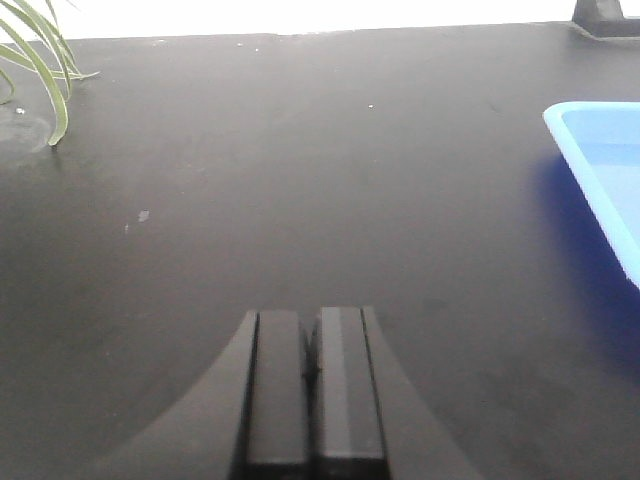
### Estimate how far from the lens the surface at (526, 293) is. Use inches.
11.9 in

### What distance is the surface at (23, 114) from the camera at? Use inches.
21.8 in

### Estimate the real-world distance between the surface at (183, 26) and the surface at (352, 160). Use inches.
18.9 in

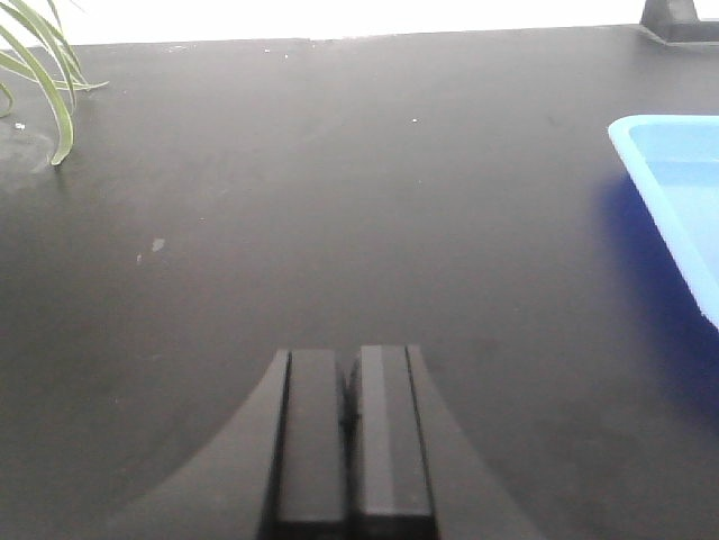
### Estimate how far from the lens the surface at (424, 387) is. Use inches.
3.9 in

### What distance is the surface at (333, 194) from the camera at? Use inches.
16.8 in

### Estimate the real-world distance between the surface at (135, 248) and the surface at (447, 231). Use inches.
8.4 in

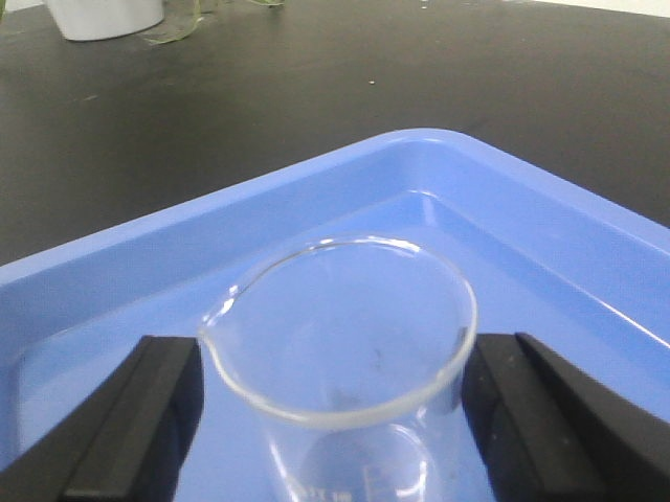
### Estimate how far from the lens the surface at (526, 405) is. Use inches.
3.5 in

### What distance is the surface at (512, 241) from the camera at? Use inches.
9.5 in

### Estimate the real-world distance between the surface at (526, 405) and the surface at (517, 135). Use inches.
11.2 in

